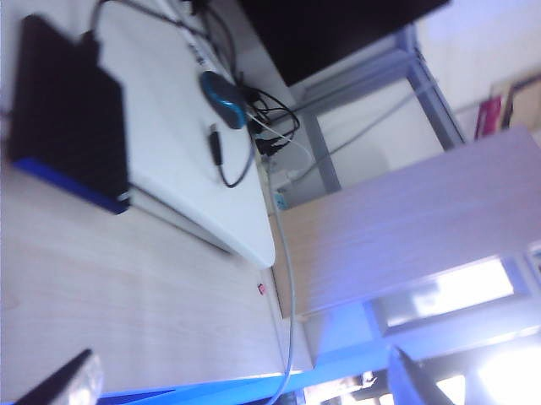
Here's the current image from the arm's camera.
Point x=360, y=340 further away than point x=159, y=391? Yes.
Determine the distance from point x=164, y=75 to point x=385, y=288. I need it in centimetres. roughly 47 centimeters
Does the camera see point x=370, y=369 from a shorter distance than point x=476, y=126? Yes.
Which sits closer to the camera, point x=61, y=89 or point x=164, y=75, in this frame? The nearer one is point x=61, y=89.
For this image, determine the depth of point x=385, y=288. I need it in centimetres. Its depth is about 64 centimeters.
From point x=360, y=340, how far is point x=476, y=126? I need it in centimetres. 82 centimeters
